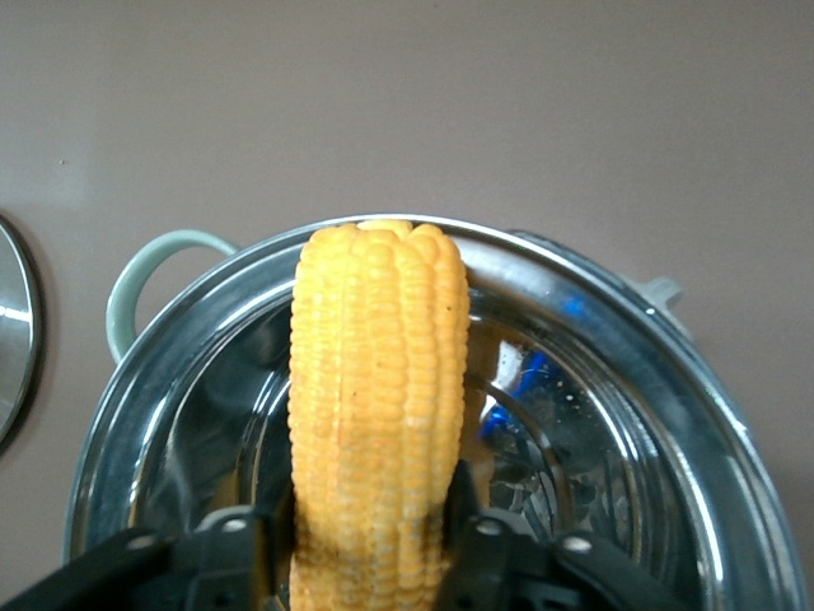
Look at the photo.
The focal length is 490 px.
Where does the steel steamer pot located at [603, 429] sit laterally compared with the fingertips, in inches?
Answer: 3.0 inches right
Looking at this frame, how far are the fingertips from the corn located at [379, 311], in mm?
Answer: approx. 71 millimetres
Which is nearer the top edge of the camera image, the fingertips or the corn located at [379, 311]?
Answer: the corn located at [379, 311]
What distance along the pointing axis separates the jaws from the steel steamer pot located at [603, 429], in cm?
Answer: approx. 0.6 centimetres
